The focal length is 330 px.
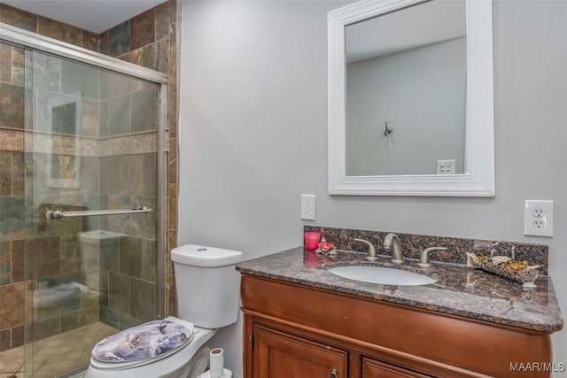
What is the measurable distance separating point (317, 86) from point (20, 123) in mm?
1722

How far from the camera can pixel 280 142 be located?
5.47 ft

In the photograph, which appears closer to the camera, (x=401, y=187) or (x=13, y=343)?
(x=401, y=187)

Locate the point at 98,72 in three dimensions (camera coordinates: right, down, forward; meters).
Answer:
(-1.09, -0.69, 1.93)

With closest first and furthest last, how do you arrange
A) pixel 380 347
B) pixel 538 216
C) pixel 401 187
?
pixel 380 347 < pixel 538 216 < pixel 401 187

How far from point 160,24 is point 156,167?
37.5 inches

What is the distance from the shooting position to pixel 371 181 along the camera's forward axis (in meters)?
1.38

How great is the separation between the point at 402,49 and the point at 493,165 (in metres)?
0.59

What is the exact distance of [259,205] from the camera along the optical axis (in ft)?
5.71

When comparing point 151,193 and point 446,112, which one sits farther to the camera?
point 151,193

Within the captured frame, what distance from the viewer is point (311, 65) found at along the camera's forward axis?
1.56m

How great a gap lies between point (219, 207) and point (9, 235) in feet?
4.00

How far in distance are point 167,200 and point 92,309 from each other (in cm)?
82

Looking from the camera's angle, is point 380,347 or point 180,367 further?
point 180,367

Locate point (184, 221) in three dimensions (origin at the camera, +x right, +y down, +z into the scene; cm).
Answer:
(-63, 21, 208)

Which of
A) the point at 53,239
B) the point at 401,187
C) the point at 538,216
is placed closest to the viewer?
the point at 538,216

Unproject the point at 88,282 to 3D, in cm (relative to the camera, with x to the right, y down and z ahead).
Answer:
(-123, 59, 207)

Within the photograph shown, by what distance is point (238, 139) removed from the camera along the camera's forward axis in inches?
72.1

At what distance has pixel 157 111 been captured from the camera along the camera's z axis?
2141 millimetres

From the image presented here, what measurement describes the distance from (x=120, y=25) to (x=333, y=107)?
1920mm

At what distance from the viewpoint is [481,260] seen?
3.60 ft

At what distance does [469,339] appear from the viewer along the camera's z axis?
29.6 inches

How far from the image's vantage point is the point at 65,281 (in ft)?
6.44
